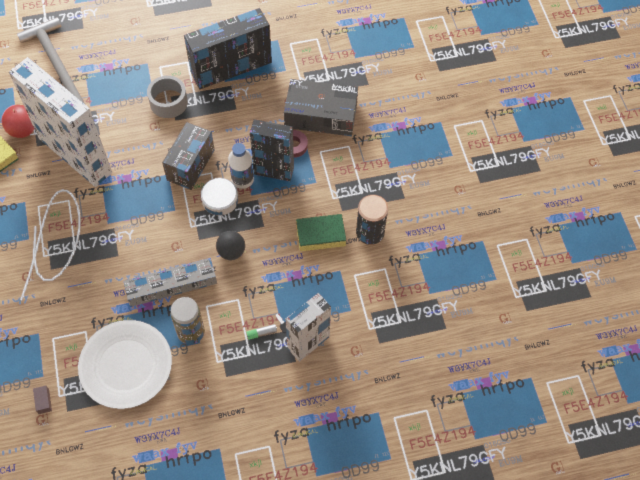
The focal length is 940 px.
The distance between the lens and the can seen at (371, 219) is 2.0 metres.
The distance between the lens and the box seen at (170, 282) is 2.1 metres.
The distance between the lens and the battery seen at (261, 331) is 2.0 metres.
